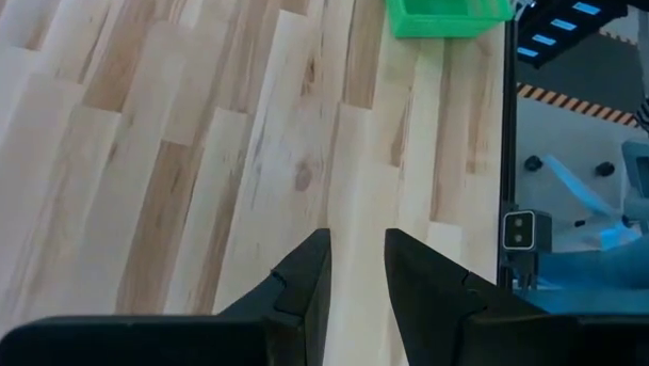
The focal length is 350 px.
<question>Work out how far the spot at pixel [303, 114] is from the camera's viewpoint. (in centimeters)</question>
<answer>I'd say 40.0 centimeters.</answer>
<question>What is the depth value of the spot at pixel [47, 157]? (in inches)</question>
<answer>Around 13.2 inches.</answer>
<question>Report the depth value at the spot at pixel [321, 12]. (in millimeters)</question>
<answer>I'd say 434 millimeters.</answer>
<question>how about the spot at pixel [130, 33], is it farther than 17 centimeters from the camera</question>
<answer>yes</answer>
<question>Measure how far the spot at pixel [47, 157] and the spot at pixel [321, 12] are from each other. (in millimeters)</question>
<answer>Roughly 339 millimeters.</answer>
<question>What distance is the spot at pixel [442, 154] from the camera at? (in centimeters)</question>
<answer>It's roughly 42.6 centimeters from the lens.</answer>
